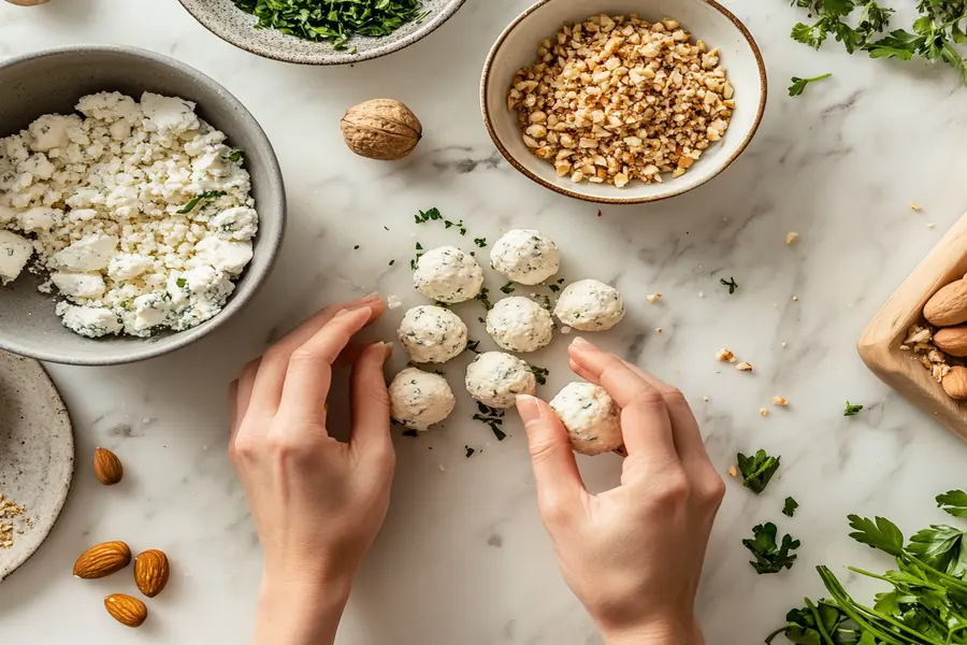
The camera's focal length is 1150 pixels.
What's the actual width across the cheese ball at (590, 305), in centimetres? 3.2 centimetres.
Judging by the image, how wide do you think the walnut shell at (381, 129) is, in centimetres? 2.8 centimetres.
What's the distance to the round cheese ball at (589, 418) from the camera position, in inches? 21.0 inches.
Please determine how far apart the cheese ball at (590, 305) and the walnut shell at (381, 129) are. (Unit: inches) 5.1 inches.
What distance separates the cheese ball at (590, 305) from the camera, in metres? 0.552 metres.
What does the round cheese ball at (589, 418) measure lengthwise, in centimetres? 3.7 centimetres.
